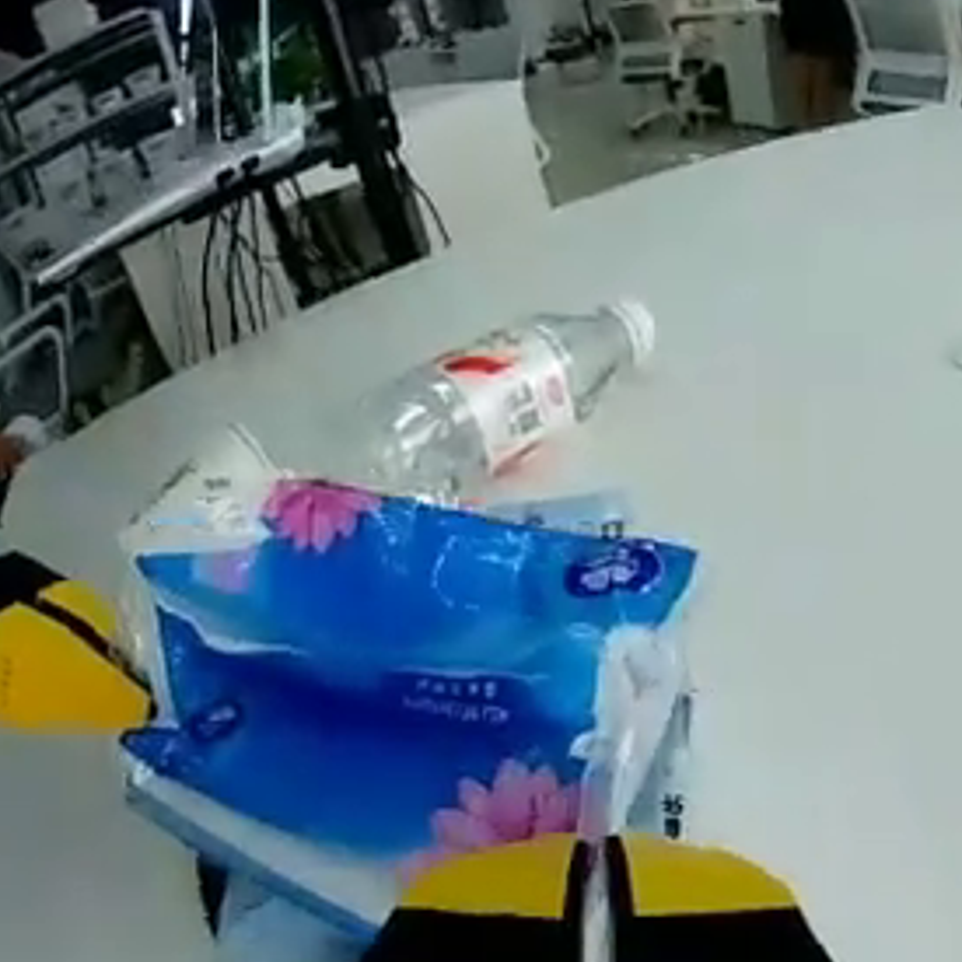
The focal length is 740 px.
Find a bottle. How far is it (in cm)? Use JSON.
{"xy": [484, 404], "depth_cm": 32.3}
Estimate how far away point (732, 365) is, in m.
0.391
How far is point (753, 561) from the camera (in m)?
0.277
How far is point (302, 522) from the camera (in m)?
0.174
